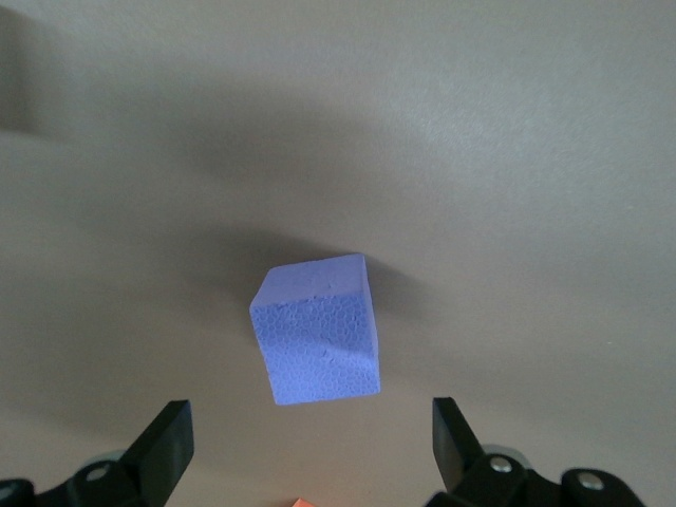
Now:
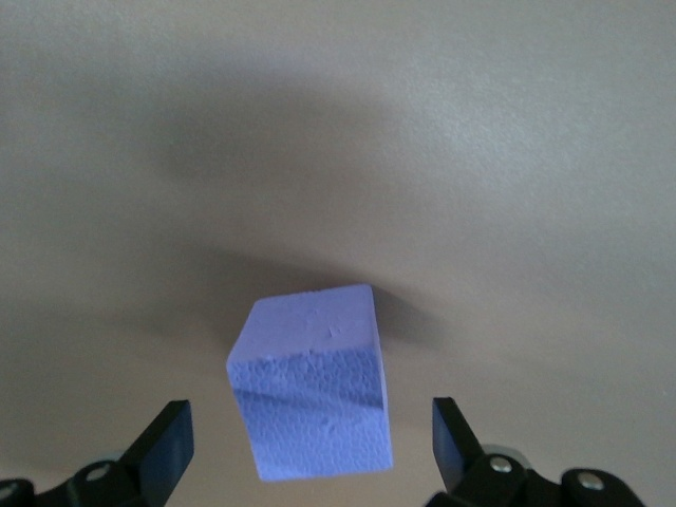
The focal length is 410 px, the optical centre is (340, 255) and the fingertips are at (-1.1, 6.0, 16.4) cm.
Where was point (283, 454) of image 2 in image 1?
[293, 382]
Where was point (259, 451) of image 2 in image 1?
[274, 379]
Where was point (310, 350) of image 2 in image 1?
[314, 296]
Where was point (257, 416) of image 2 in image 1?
[272, 350]
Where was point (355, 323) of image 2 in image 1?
[349, 278]
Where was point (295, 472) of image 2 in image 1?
[303, 397]
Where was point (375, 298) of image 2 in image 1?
[367, 265]
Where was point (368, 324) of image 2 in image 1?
[359, 279]
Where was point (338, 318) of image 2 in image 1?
[336, 276]
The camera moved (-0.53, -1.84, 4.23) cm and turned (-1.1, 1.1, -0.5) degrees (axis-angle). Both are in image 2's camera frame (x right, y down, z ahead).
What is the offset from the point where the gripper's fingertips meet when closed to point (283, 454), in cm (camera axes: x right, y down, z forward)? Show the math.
Same point in image 1: (293, 382)
Lens distortion: small
With the camera's turn undone = (293, 382) rotated by (1.1, -1.1, 0.5) degrees = (284, 373)
Shift in y = 373 - 454 = -81 px
Pixels from centre = 373 - 255 = 118 px
Depth = (focal length · move down - pixels from centre · move ahead) / shift = (410 · (-1.84) - 118 · 4.23) / (-81) = (-754.4 - 499.14) / (-81) = -1253.54 / (-81) = 15.5 cm
Right of the camera = (x - centre x) · depth / focal length = (283 - 340) · 15.5 / 410 = -2.2 cm
Down from the camera = (y - centre y) · depth / focal length = (454 - 255) · 15.5 / 410 = 7.5 cm
Offset = (right, down, depth) - fingertips = (-2.2, 7.5, 15.5) - (-1.1, 6.0, 16.4) = (-1.1, 1.5, -0.9) cm
Between the fingers? maybe
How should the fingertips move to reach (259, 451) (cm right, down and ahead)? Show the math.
Same point in image 1: (274, 379)
Lens distortion: small
With the camera's turn undone = (274, 379) rotated by (1.1, -1.1, 0.5) degrees = (265, 370)
Shift in y = 370 - 451 = -81 px
Pixels from centre = 370 - 255 = 115 px
Depth = (focal length · move down - pixels from centre · move ahead) / shift = (410 · (-1.84) - 115 · 4.23) / (-81) = (-754.4 - 486.45) / (-81) = -1240.85 / (-81) = 15.3 cm
Right of the camera = (x - centre x) · depth / focal length = (259 - 340) · 15.3 / 410 = -3.0 cm
Down from the camera = (y - centre y) · depth / focal length = (451 - 255) · 15.3 / 410 = 7.3 cm
Offset = (right, down, depth) - fingertips = (-3.0, 7.3, 15.3) - (-1.1, 6.0, 16.4) = (-1.9, 1.3, -1.1) cm
Between the fingers? maybe
